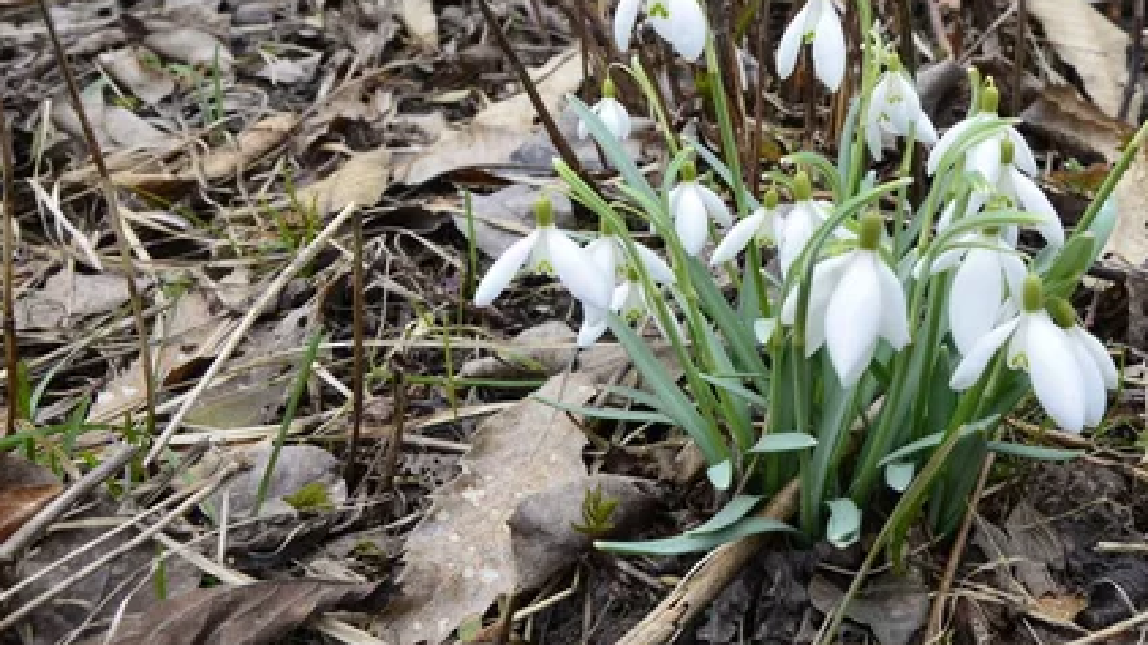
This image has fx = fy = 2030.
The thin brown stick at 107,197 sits thirty-nine centimetres from the camera.
